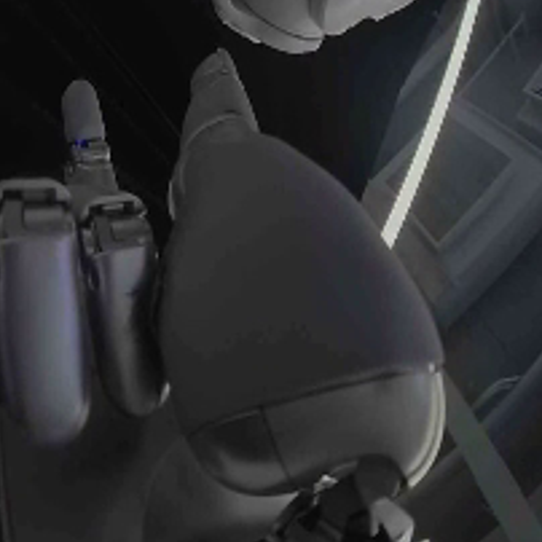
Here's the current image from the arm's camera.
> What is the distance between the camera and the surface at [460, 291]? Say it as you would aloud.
eight feet
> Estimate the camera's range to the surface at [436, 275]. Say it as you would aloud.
nine feet
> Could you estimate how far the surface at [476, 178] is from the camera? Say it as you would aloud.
eight feet
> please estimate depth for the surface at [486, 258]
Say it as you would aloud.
eight feet
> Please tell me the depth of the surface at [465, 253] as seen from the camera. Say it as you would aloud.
eight feet
